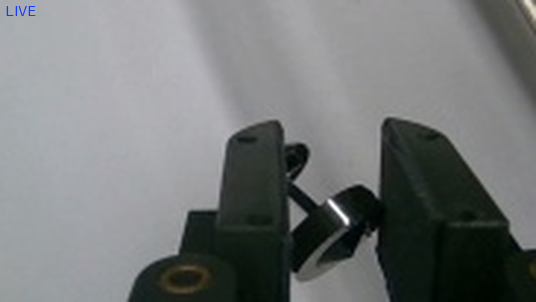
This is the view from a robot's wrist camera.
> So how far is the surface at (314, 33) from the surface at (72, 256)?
3.5 inches
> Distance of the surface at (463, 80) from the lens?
6.7 inches
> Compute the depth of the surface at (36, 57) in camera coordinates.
7.2 inches
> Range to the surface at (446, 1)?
6.9 inches
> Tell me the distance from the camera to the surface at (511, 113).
6.6 inches
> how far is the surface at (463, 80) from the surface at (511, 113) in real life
0.6 inches
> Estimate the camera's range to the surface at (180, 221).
6.5 inches
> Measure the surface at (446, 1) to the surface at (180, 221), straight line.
3.7 inches
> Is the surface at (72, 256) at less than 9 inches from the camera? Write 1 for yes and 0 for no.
1
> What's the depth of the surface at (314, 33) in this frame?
7.0 inches
